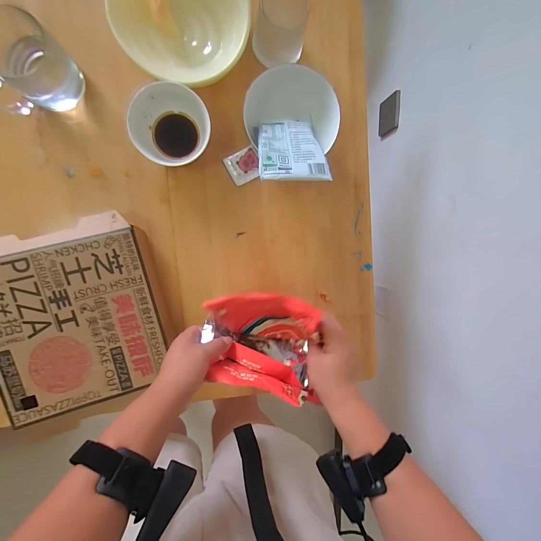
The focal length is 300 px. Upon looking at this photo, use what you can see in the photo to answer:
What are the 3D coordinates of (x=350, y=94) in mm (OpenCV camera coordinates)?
(134, -292, 494)

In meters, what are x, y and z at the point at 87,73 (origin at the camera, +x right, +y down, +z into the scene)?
(-0.276, -0.297, 0.448)

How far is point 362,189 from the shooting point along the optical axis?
1.679 ft

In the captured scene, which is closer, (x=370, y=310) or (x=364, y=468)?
(x=364, y=468)

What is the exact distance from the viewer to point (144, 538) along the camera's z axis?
26.3cm

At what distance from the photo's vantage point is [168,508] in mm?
281

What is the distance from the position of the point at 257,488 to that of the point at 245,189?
0.433 metres

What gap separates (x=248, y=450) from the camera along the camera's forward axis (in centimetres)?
44.3

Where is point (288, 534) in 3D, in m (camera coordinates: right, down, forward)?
(0.023, 0.341, 0.384)

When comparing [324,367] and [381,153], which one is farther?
[381,153]

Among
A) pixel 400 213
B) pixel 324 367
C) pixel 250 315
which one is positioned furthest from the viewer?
pixel 400 213

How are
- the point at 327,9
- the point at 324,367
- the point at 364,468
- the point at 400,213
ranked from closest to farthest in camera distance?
the point at 364,468 < the point at 324,367 < the point at 327,9 < the point at 400,213

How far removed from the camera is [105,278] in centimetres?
43.6

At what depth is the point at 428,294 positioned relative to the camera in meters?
0.614

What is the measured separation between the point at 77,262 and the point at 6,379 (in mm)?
191

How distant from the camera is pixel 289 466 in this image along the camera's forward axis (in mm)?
488

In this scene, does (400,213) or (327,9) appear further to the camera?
(400,213)

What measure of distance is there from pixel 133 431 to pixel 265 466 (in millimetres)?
270

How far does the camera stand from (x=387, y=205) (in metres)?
0.770

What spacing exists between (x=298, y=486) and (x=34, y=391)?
1.353ft

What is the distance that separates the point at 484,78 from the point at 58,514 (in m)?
0.747

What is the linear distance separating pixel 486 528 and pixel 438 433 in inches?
5.75

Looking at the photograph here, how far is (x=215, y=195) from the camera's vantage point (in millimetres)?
492
